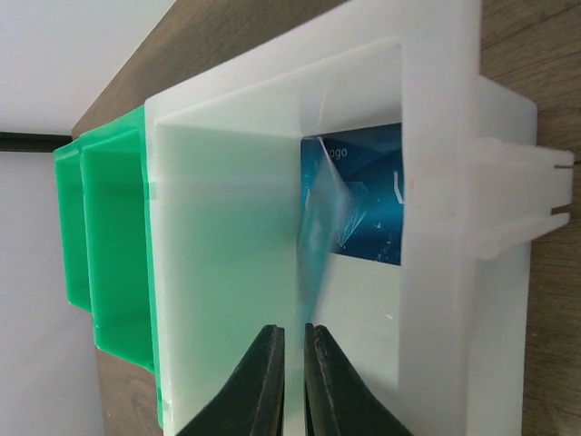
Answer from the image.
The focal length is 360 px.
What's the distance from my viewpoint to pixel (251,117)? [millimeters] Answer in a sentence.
In camera coordinates, pixel (251,117) has a depth of 124 mm.

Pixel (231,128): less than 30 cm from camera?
Yes

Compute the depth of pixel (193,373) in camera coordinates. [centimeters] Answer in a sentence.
The camera is separated from pixel (193,373) by 15.0 cm.

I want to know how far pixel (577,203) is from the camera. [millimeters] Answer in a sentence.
In this image, the depth of pixel (577,203) is roughly 103 mm.

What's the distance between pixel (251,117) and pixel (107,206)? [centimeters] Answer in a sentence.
Pixel (251,117) and pixel (107,206) sit about 15.6 cm from each other.

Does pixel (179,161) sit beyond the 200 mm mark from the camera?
No

